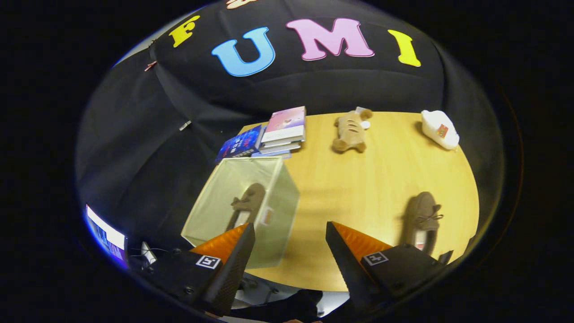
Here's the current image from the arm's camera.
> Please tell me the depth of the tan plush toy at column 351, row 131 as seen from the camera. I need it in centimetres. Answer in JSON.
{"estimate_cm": 46.5}
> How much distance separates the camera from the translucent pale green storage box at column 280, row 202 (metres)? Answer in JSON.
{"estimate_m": 0.301}
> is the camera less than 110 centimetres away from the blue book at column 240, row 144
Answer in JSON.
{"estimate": true}
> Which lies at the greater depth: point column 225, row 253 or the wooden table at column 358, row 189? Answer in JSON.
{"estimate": "wooden table at column 358, row 189"}
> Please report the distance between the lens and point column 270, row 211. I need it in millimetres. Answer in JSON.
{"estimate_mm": 261}
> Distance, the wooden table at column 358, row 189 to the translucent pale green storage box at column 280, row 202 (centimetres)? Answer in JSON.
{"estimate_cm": 22.9}
